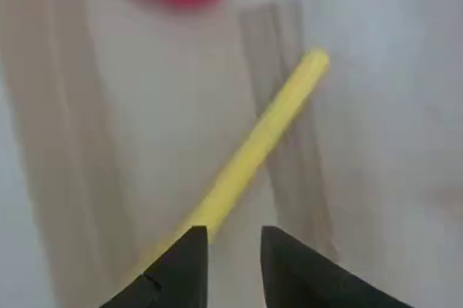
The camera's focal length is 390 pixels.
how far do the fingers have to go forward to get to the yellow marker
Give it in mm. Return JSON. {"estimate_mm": 31}
